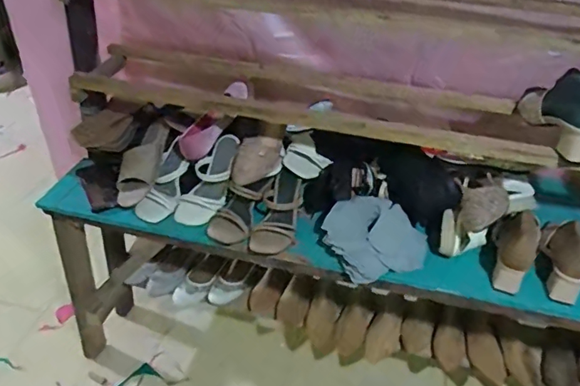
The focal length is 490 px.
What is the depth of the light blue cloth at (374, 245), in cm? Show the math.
Edges: (322, 239), (427, 239)
True span ≈ 21.0 cm
Apparent span = 427 − 322 = 105 px
Distance = focal length × true span ÷ apparent span = 490 × 21.0 ÷ 105 = 98.0 cm
